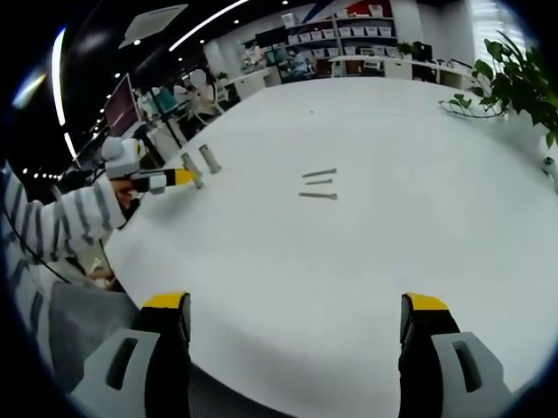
**Question:** Estimate the camera's range to pixel [427, 216]. (in cm)
**Answer:** About 17.4 cm

**Question:** what depth is pixel [299, 291] at
(in cm)
**Answer:** About 17.1 cm

**Question:** Which one is more in the foreground, pixel [180, 153] or pixel [223, 311]?
**Answer:** Pixel [223, 311]

